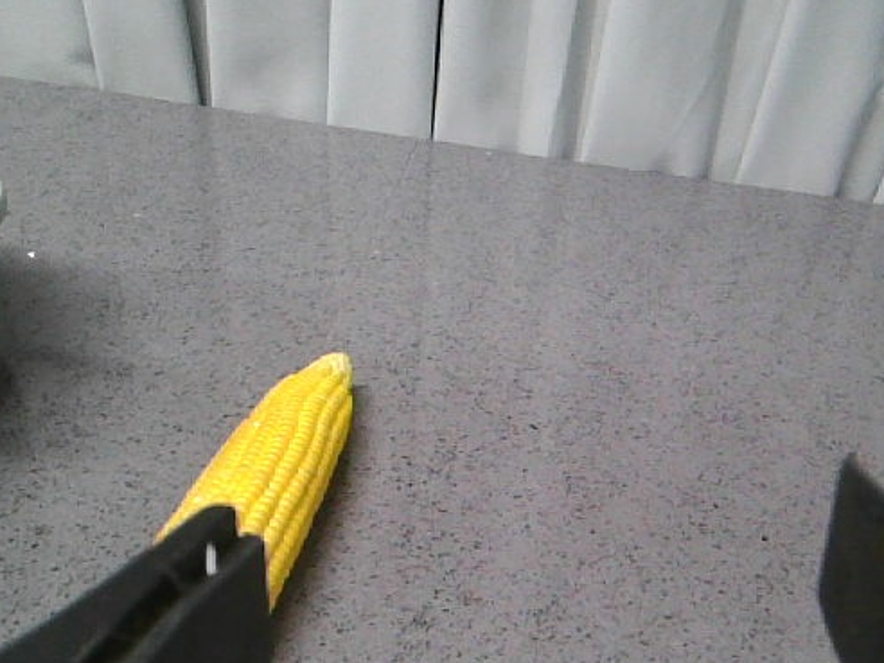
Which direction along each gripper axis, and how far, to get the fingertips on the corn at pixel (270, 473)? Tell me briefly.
The gripper should go 10.6cm left, 11.2cm down and 21.3cm forward.
